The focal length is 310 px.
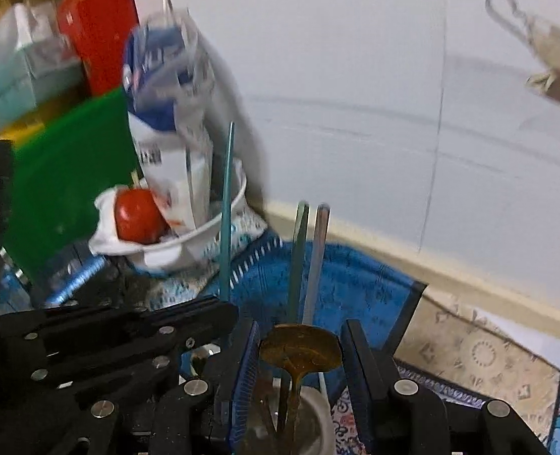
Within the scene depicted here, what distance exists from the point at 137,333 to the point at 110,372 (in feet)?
0.128

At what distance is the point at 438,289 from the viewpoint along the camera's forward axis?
31.1 cm

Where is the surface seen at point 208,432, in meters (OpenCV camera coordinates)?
(-0.019, 0.050, 0.063)

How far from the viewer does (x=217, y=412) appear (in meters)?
0.068

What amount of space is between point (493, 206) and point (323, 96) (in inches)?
7.87

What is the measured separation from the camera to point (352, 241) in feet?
1.243

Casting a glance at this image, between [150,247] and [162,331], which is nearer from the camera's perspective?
[162,331]

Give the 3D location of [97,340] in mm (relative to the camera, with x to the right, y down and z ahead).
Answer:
(-94, 55, 131)

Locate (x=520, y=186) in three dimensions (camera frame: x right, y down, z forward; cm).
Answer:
(21.2, -4.2, 21.5)

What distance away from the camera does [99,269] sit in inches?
14.32

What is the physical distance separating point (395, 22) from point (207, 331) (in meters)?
0.266

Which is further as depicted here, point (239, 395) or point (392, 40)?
point (392, 40)

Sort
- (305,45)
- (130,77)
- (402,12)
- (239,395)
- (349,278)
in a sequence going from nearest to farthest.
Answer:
1. (239,395)
2. (402,12)
3. (130,77)
4. (305,45)
5. (349,278)

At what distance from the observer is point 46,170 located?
0.334m

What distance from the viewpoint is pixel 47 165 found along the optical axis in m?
0.335

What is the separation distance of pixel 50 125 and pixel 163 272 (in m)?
0.276

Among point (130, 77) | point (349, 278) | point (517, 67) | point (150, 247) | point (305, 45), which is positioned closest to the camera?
point (517, 67)

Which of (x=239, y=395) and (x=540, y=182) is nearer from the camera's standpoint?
(x=239, y=395)

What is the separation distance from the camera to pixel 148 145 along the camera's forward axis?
287 millimetres

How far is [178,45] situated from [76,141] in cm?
21.4

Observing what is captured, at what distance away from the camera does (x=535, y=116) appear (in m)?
0.174

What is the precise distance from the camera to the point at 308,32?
25.9cm

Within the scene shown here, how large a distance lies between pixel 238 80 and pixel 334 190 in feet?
0.588
